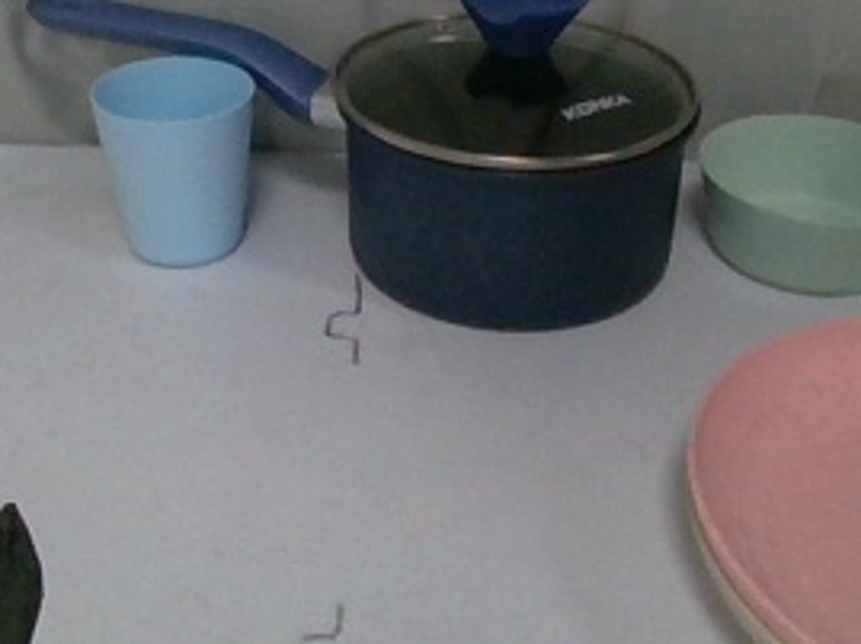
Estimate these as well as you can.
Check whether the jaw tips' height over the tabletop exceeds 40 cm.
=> Nope.
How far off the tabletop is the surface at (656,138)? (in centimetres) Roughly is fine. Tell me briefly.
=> The surface at (656,138) is 9 cm above the tabletop.
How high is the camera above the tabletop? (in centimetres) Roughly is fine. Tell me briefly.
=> The lens's height over the tabletop is 33 cm.
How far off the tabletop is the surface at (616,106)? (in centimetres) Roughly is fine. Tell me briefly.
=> The surface at (616,106) is 9 cm above the tabletop.
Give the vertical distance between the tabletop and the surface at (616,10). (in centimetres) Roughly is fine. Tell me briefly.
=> Relative to the tabletop, the height of the surface at (616,10) is 9 cm.
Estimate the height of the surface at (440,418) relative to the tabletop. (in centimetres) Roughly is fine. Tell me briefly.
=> Measured up from the tabletop, the surface at (440,418) is at 0 cm.
